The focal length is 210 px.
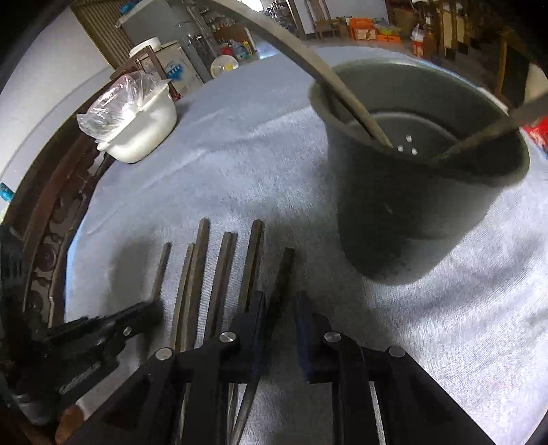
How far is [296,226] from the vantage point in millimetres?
149

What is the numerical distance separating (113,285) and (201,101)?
0.38 m

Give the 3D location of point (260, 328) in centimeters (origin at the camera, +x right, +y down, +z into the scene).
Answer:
(-0.8, 4.0, 9.1)

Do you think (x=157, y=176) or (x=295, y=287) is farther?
(x=157, y=176)

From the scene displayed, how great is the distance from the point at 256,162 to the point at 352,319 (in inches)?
6.29

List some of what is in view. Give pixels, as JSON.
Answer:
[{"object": "dark perforated holder cup", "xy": [411, 223]}]

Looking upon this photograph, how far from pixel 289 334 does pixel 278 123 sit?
0.21 m

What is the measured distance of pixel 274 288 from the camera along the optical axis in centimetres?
13.2

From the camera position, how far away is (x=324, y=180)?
16.0 centimetres

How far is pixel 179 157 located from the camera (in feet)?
0.82

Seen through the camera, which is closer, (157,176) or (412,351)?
(412,351)

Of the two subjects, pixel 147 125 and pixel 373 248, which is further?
pixel 147 125

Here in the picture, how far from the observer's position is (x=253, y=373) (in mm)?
66

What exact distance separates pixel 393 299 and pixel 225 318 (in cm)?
10.8

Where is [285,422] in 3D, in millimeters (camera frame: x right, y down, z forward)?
(5, 107, 91)

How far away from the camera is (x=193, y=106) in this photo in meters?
0.34

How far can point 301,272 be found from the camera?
0.13 meters

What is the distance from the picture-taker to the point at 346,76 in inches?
2.45
